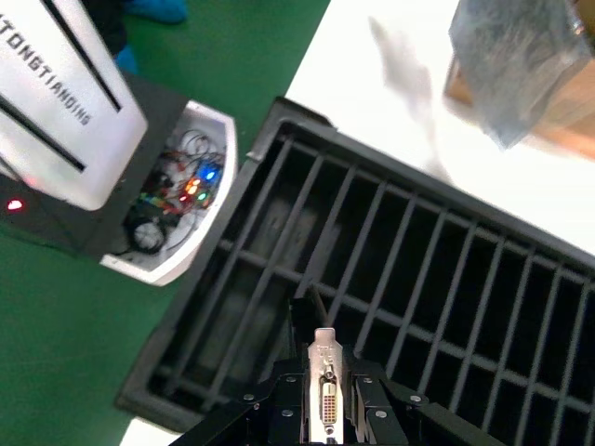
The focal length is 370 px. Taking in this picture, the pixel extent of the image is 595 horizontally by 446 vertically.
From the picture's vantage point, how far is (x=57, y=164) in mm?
709

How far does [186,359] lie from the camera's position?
0.35 metres

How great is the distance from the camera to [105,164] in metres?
0.87

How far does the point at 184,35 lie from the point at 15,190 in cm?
84.5

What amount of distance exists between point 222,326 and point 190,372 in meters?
0.10

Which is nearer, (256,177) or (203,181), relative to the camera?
(256,177)

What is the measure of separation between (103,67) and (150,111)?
294 millimetres

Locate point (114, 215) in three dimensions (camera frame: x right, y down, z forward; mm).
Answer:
(-482, -26, 946)

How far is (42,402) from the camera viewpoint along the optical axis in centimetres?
112.6

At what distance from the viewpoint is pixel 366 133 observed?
0.58 metres

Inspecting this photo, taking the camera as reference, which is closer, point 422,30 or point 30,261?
point 422,30

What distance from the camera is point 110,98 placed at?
78.5 centimetres

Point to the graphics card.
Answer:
(324, 395)

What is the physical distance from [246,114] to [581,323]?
1.21 metres

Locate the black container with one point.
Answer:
[280,233]

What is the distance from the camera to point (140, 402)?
315 mm

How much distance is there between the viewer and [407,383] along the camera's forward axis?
40.4 cm

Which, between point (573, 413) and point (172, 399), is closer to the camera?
point (172, 399)

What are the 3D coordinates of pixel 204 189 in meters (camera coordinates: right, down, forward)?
(-0.290, -0.111, 1.117)
